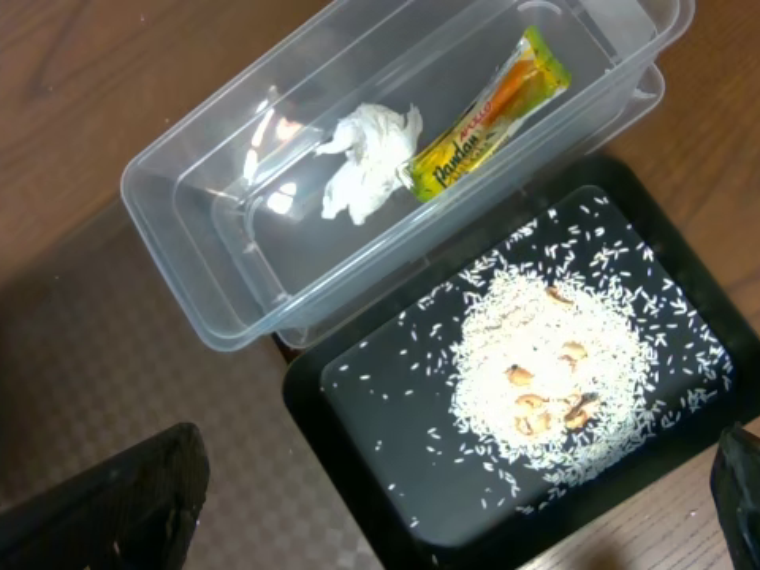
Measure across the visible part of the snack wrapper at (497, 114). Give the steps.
True size: about 13.4 cm
Opposite edges: (423, 201), (552, 52)
Size in pixels = sqrt((552 - 423)^2 + (201 - 52)^2) = 197 px
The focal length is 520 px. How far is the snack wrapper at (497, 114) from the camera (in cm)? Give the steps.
Depth = focal length * true size / size in pixels = 520 * 13.4 / 197 = 35.4 cm
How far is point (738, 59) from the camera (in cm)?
34.6
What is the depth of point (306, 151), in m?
0.38
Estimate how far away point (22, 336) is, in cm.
42.6
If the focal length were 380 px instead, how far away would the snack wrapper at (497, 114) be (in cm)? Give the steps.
Depth = focal length * true size / size in pixels = 380 * 13.4 / 197 = 25.8 cm
